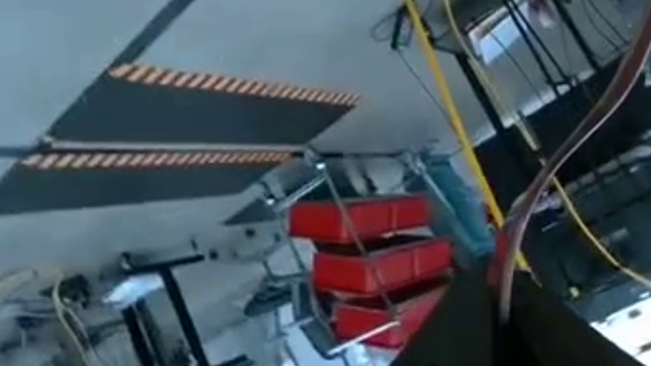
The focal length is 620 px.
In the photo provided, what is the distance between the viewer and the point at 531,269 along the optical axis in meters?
2.45

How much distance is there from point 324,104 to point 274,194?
0.96 meters

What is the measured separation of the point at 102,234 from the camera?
3.57m

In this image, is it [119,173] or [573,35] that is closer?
[573,35]

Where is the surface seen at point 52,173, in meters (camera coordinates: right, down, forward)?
(-1.088, -0.038, 2.710)

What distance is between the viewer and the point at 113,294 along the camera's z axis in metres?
4.10

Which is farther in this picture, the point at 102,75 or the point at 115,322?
the point at 115,322

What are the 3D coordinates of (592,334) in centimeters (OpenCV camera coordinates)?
(3.4, 2.0, 7.5)

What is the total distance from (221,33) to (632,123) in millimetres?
1732

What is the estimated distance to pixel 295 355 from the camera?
478.4 cm

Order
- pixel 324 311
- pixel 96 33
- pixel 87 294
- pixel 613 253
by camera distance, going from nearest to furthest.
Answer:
1. pixel 96 33
2. pixel 613 253
3. pixel 324 311
4. pixel 87 294

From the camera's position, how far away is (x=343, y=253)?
3.66 metres

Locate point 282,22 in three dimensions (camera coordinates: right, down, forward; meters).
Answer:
(-0.147, -0.590, 2.325)

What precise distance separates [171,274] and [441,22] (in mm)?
2508

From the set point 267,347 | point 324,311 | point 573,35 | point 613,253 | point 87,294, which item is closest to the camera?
point 613,253

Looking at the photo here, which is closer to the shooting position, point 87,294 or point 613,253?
point 613,253

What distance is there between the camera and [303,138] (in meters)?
3.48

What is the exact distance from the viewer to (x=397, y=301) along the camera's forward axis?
3538mm

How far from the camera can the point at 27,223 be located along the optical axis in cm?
306.7

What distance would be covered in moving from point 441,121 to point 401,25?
1.55 meters

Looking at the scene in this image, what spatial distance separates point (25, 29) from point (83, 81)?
34.4 centimetres

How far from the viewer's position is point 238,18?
2197mm

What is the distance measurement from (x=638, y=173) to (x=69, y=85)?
212.0 cm
